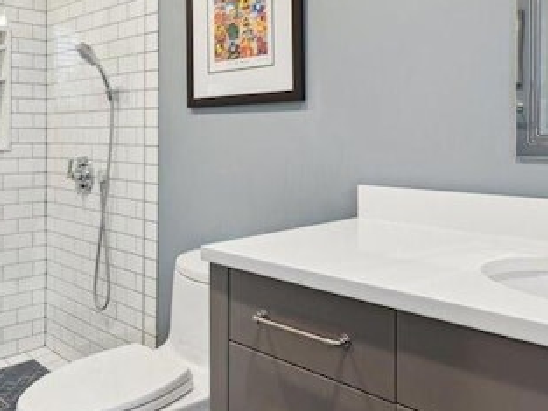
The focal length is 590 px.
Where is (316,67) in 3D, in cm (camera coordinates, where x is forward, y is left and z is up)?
(181, -13, 43)

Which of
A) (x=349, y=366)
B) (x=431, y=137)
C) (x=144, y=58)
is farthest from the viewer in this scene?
(x=144, y=58)

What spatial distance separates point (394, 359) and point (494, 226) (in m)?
0.57

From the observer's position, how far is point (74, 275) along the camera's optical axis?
115 inches

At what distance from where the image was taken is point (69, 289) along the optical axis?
2.93 metres

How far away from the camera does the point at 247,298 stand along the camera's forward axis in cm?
122

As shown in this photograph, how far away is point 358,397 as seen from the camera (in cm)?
105

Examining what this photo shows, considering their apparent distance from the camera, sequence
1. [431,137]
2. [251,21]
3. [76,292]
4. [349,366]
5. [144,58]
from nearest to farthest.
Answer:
1. [349,366]
2. [431,137]
3. [251,21]
4. [144,58]
5. [76,292]

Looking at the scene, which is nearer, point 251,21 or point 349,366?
point 349,366

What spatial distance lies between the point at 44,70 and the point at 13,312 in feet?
3.92

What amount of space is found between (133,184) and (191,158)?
1.36ft

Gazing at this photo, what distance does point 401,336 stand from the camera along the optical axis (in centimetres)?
97

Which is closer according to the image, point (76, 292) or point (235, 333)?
point (235, 333)

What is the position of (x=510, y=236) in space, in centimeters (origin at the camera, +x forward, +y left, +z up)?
(137, -55, -7)

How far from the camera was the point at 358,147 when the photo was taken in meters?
1.72

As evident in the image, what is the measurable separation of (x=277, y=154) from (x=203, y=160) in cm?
38

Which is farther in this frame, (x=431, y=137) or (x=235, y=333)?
(x=431, y=137)

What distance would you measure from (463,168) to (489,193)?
9 centimetres

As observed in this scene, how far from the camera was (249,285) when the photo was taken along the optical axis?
122 centimetres

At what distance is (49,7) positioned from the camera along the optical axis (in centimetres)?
291

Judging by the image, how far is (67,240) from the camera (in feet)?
9.63

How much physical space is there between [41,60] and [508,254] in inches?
98.9

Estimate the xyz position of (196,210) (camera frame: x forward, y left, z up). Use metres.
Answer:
(2.27, 0.29, -0.01)
